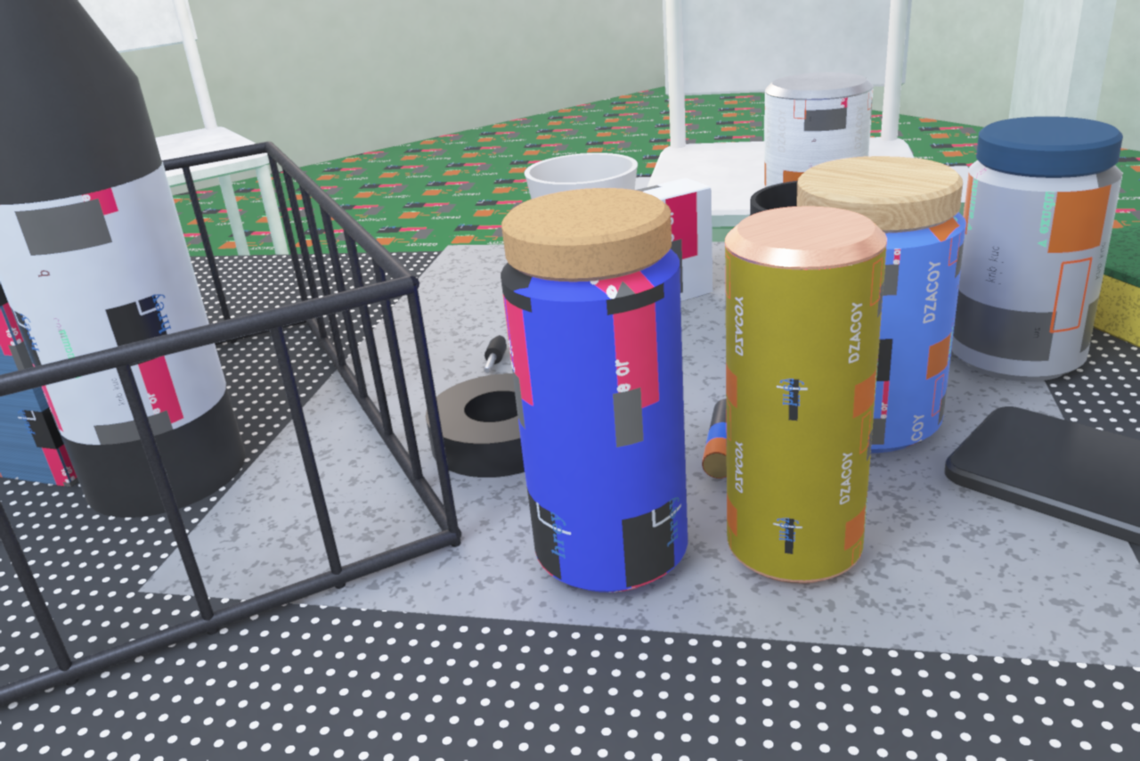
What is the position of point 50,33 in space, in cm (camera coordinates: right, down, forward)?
(-19.7, -13.2, 35.4)

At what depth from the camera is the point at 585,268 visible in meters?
0.29

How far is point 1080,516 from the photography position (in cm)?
36.9

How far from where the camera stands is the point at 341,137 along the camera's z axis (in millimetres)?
3882

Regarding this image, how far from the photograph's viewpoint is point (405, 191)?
336.6cm

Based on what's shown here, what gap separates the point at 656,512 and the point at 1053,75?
238.1cm

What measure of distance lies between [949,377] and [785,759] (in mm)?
268

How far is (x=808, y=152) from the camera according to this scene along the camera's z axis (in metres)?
0.58

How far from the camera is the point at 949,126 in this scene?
11.584ft

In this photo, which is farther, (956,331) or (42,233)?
(956,331)

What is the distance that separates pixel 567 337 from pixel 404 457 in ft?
0.56

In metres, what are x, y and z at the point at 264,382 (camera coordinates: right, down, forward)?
(-0.180, 0.001, 0.550)

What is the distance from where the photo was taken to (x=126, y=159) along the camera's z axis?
37.9cm

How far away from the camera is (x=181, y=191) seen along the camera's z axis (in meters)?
3.60

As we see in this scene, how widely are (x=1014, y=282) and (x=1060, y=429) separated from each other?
0.08m

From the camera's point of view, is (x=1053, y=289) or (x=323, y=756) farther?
(x=1053, y=289)

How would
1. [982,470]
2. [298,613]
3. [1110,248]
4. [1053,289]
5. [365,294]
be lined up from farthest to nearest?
1. [1110,248]
2. [1053,289]
3. [982,470]
4. [298,613]
5. [365,294]
